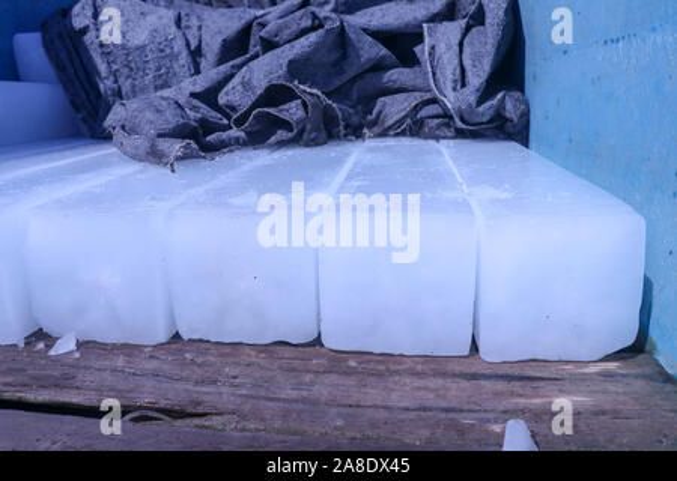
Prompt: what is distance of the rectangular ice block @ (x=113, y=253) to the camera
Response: 118.6 centimeters.

